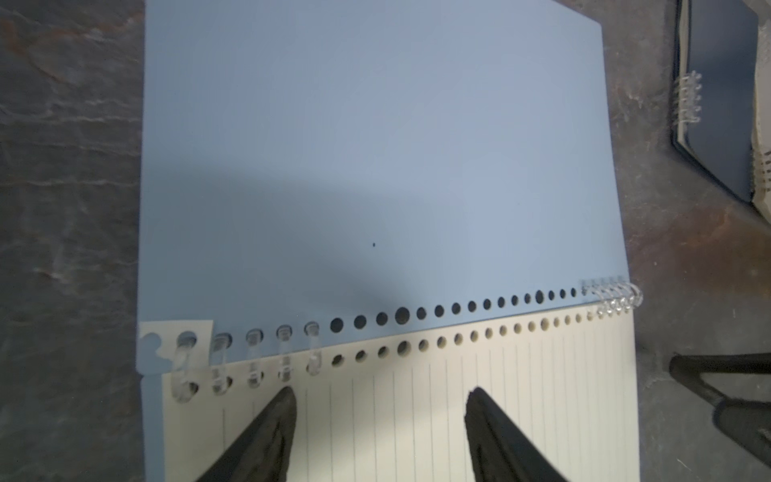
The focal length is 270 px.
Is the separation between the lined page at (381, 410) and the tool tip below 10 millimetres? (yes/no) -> no
